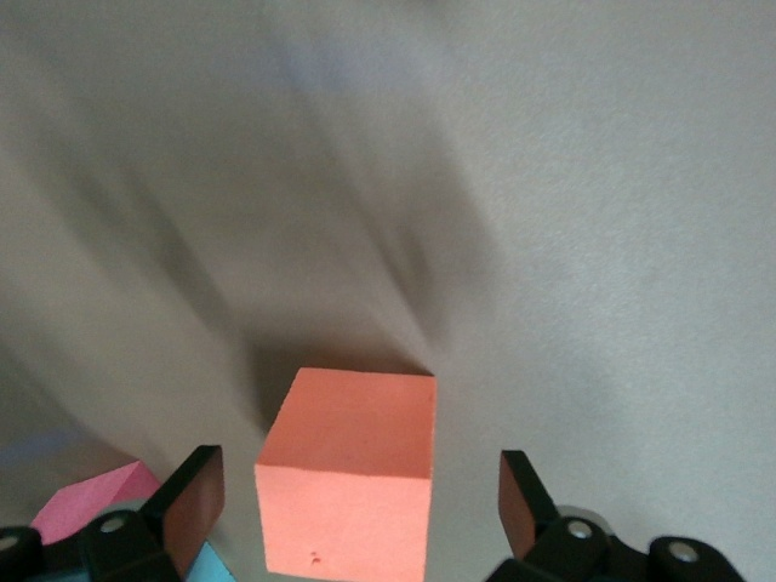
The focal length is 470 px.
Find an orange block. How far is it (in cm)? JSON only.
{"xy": [343, 463], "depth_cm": 15.9}
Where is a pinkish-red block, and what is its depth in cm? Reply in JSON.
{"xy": [76, 503], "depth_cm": 23.6}
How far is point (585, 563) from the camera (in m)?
0.093
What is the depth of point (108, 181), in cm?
18.2
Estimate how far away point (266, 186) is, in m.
0.177
